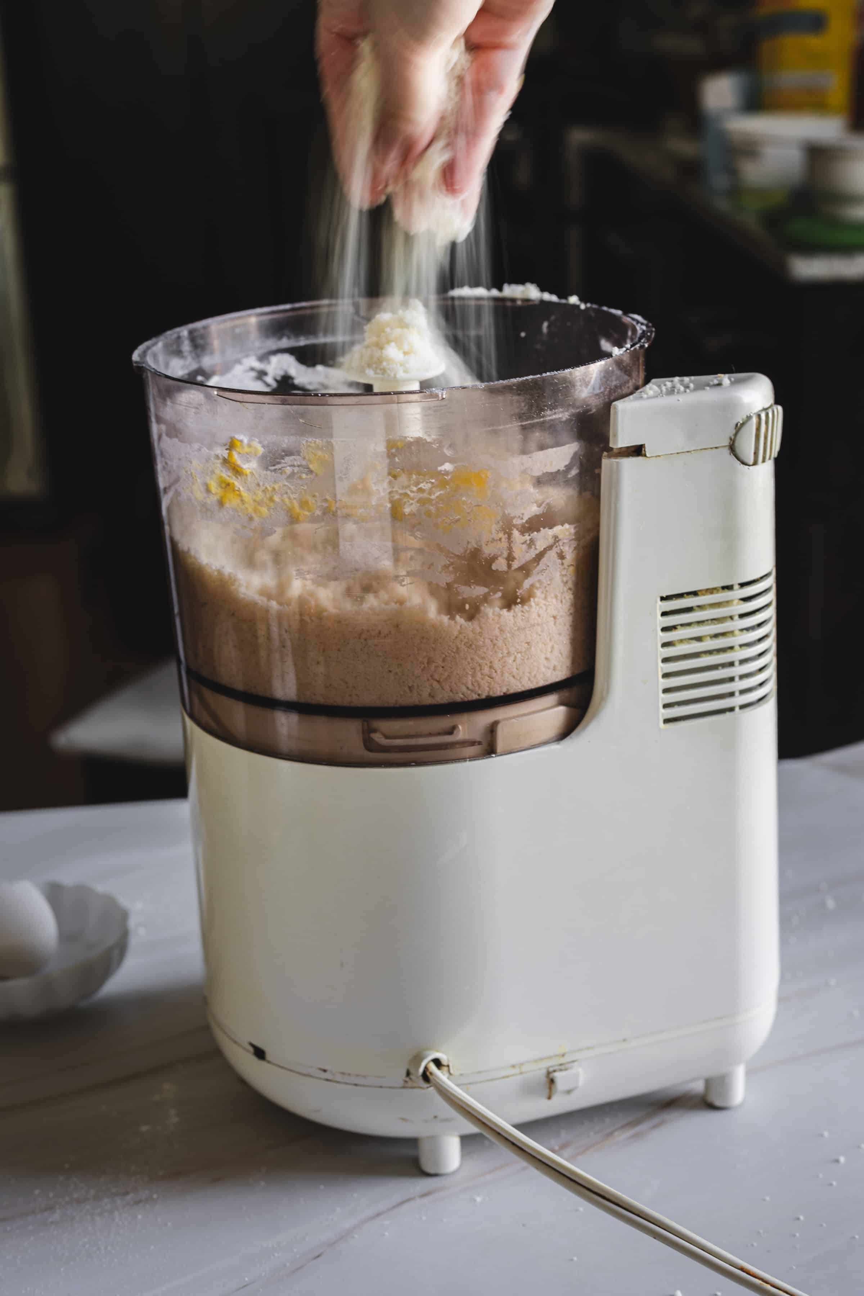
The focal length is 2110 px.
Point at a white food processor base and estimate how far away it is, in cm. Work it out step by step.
Position in the image: (535, 848)
Edge pixels: (309, 1114), (775, 420)
Size in the image = sqrt((775 - 309)^2 + (1114 - 420)^2) = 836 px
Actual size ≈ 32.4 cm
Depth = focal length * actual size / size in the image = 2110 * 32.4 / 836 = 81.8 cm
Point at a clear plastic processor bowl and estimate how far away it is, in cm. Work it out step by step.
Position in the image: (383, 514)
Edge pixels: (174, 600), (640, 382)
Size in the image = sqrt((640 - 174)^2 + (600 - 382)^2) = 514 px
Actual size ≈ 19.3 cm
Depth = focal length * actual size / size in the image = 2110 * 19.3 / 514 = 79.2 cm
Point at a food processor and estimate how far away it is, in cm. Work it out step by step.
Position in the image: (472, 710)
Edge pixels: (433, 302), (530, 1119)
Size in the image = sqrt((530 - 433)^2 + (1119 - 302)^2) = 823 px
Actual size ≈ 31.5 cm
Depth = focal length * actual size / size in the image = 2110 * 31.5 / 823 = 80.8 cm
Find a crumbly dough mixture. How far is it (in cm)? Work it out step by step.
Position in the image: (398, 609)
Edge pixels: (172, 563), (592, 590)
Size in the image = sqrt((592 - 172)^2 + (590 - 563)^2) = 421 px
Actual size ≈ 15.7 cm
Depth = focal length * actual size / size in the image = 2110 * 15.7 / 421 = 78.7 cm
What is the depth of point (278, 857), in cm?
81.5
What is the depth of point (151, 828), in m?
1.097
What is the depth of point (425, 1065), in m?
0.814
